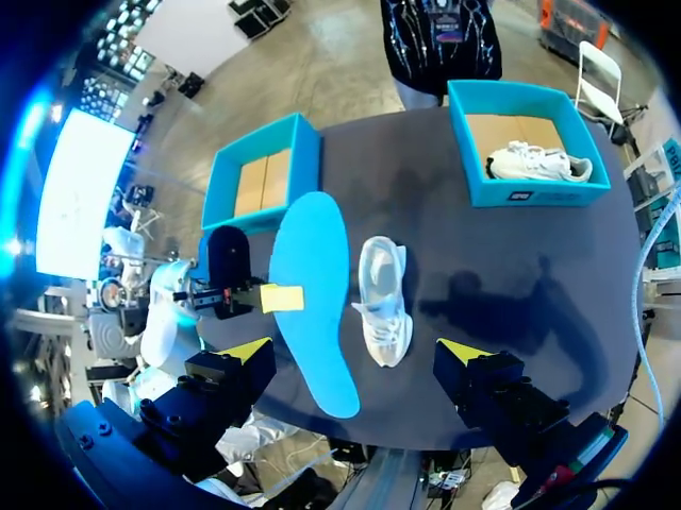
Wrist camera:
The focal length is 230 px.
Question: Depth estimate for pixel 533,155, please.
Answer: 33.8 cm.

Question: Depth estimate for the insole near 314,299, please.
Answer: 19.7 cm.

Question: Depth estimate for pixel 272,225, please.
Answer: 60.3 cm.

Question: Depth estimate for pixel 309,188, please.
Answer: 56.2 cm.

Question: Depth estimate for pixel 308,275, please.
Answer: 20.0 cm.

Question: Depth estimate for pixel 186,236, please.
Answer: 214.1 cm.

